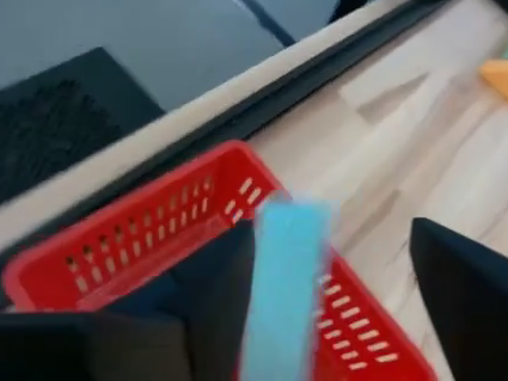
| fingertip distance (the light-blue bar block at pixel (287, 279)) | 6.1 cm |
| in-plane offset from the gripper axis to the black frame rail at pixel (306, 68) | left: 0.4 cm, up: 2.8 cm |
| the black frame rail at pixel (306, 68) ahead of fingertips along the tool axis | 19.5 cm |
